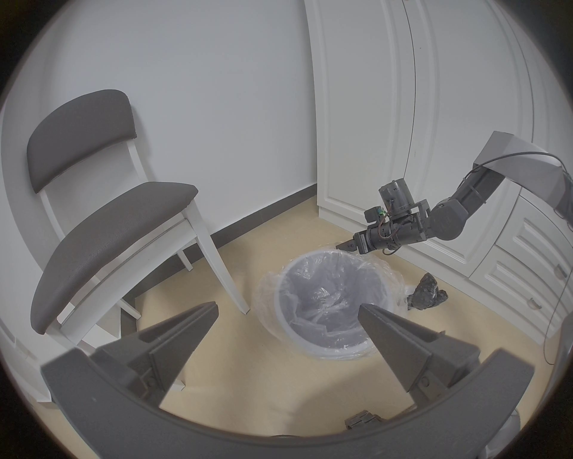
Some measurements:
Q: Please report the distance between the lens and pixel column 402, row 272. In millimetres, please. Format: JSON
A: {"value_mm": 541}
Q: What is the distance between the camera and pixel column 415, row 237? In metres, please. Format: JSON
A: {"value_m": 0.229}
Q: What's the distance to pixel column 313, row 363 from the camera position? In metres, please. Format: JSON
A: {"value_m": 0.339}
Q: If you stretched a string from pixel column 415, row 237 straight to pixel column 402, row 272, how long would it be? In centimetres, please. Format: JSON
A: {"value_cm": 43.3}
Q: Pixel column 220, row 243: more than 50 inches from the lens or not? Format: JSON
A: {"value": false}
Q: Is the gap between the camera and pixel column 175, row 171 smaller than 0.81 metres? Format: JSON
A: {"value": true}
